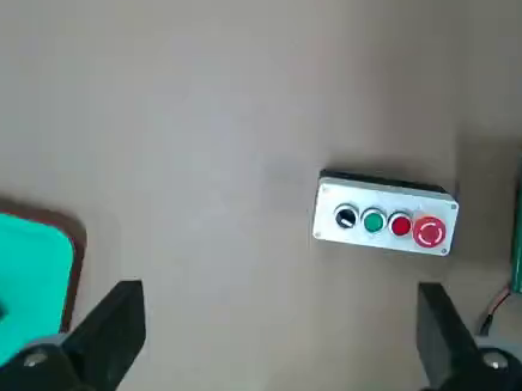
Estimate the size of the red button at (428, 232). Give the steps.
Physical size ≈ 3.8 cm
Edges: (413, 232), (445, 232)
Apparent size = 445 - 413 = 32 px
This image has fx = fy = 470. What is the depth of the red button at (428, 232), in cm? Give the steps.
Distance from the camera = focal length · physical size / apparent size = 470 · 3.8 / 32 = 55.8 cm
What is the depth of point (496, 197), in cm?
62.8
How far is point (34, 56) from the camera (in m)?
0.594
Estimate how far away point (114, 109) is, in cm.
60.7
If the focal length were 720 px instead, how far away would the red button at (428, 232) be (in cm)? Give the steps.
Distance from the camera = focal length · physical size / apparent size = 720 · 3.8 / 32 = 85.5 cm
